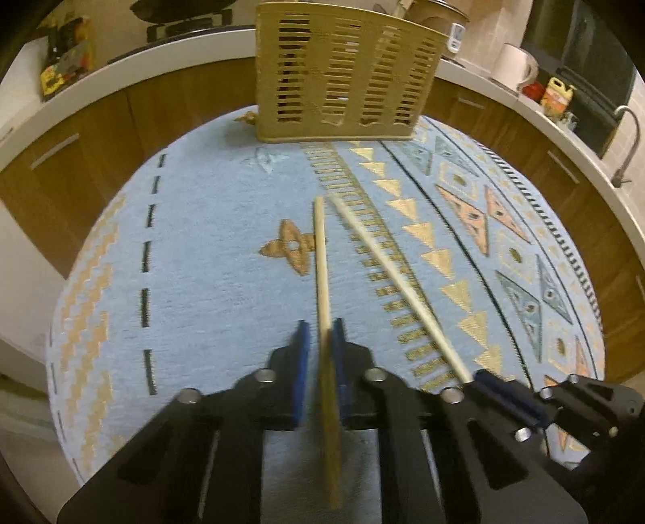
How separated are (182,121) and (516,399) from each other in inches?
20.42

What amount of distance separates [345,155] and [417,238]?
0.109m

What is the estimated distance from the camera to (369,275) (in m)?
0.153

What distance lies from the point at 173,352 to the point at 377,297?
12.3 cm

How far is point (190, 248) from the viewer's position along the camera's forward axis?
150 mm

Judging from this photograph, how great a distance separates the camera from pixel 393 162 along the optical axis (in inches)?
8.90

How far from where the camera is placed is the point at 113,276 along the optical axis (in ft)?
0.428

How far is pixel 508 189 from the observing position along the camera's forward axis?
0.804ft

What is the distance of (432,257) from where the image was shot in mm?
167

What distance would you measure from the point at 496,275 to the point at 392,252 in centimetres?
9.5

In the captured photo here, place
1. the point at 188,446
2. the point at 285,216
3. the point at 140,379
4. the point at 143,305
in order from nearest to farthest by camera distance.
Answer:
the point at 188,446, the point at 140,379, the point at 143,305, the point at 285,216

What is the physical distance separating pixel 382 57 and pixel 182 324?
0.868 feet

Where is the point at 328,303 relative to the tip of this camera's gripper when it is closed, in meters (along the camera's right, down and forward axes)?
(0.004, -0.014, 0.009)

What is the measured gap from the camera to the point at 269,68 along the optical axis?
15.7 cm

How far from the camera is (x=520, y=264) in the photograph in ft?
0.582

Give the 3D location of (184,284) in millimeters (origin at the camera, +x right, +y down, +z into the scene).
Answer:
(-85, 10, 136)

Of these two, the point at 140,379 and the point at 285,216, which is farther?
the point at 285,216

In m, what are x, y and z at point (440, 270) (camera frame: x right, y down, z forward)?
(0.084, 0.002, 0.162)

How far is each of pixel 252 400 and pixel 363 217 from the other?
0.478ft

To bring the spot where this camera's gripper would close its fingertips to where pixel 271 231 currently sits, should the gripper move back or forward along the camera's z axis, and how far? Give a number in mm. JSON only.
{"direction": "forward", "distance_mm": 33}

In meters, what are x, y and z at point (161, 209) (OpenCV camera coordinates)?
(-0.129, -0.046, 0.165)

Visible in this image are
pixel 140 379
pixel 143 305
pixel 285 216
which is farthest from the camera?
pixel 285 216

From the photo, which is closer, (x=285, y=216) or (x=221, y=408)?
(x=221, y=408)

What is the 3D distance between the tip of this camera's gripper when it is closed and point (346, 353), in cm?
4.0

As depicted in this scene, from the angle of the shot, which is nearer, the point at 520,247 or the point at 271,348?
the point at 271,348

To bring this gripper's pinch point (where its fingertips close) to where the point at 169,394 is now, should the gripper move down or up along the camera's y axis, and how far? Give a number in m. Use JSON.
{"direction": "down", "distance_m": 0.033}

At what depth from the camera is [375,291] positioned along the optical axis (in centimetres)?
14.7
